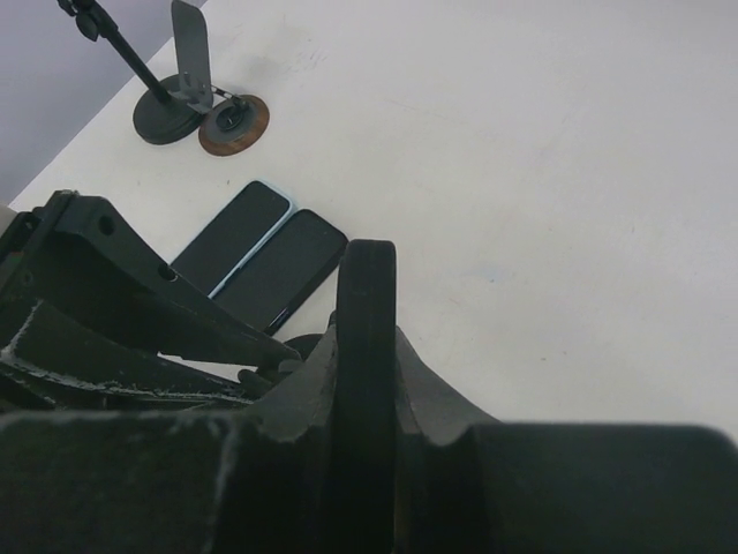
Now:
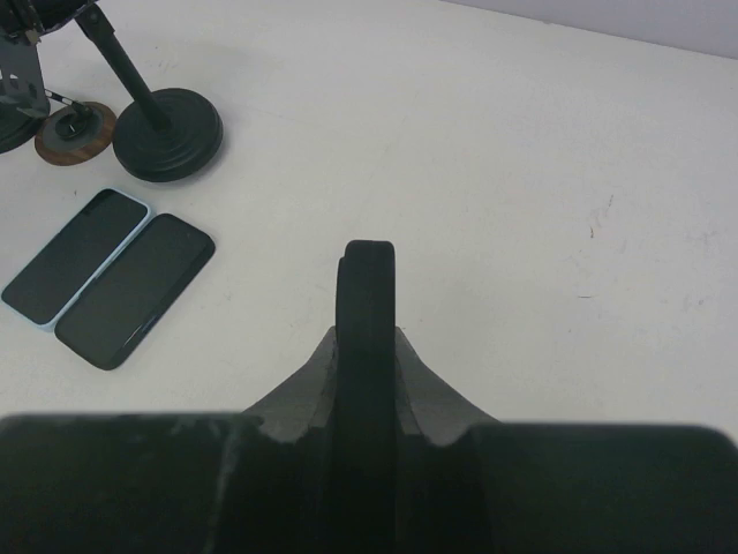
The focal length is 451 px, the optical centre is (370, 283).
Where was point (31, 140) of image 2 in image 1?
[196, 130]
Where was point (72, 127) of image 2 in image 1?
[230, 119]
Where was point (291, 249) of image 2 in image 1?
[426, 257]
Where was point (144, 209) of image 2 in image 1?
[287, 203]
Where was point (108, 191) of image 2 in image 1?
[257, 182]
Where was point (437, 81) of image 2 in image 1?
[610, 73]
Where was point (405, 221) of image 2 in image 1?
[556, 236]
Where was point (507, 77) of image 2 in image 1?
[705, 67]
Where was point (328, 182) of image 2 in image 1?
[472, 187]
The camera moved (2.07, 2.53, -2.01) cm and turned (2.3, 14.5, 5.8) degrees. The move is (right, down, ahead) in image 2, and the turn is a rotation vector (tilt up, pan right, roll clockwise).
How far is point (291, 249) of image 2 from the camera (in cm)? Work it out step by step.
In image 1: (426, 257)
Lens distortion: small
Without the rotation = (426, 257) rotated by (-2.3, -14.5, -5.8) degrees = (309, 275)
Shift in y = 275 - 249 = 26 px
Pixels from centre = 275 - 283 = -8 px
Depth = (focal length · move down - pixels from centre · move ahead) / shift = (451 · 2.53 - (-8) · (-2.01)) / 26 = (1141.03 - 16.08) / 26 = 1124.95 / 26 = 43.3 cm
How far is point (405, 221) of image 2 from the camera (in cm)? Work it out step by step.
In image 1: (556, 236)
Lens distortion: small
Without the rotation = (556, 236) rotated by (-2.3, -14.5, -5.8) degrees = (428, 245)
Shift in y = 245 - 221 = 24 px
Pixels from centre = 245 - 283 = -38 px
Depth = (focal length · move down - pixels from centre · move ahead) / shift = (451 · 2.53 - (-38) · (-2.01)) / 24 = (1141.03 - 76.38) / 24 = 1064.65 / 24 = 44.4 cm
